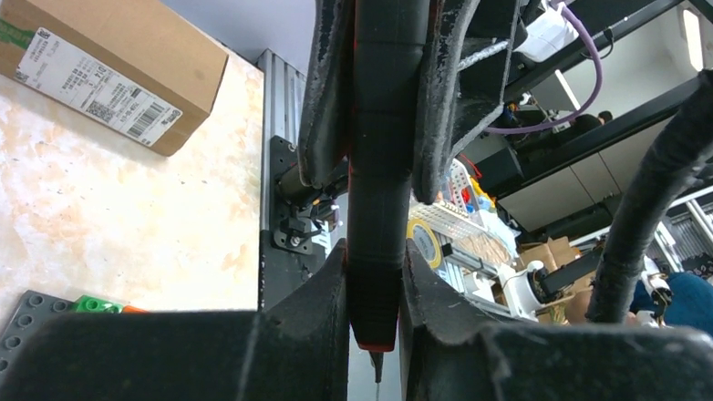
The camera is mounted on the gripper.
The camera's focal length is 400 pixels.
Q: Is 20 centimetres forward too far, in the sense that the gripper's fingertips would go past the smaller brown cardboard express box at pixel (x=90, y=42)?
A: No.
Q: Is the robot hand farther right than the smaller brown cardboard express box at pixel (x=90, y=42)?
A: Yes.
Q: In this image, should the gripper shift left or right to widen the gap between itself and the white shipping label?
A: right
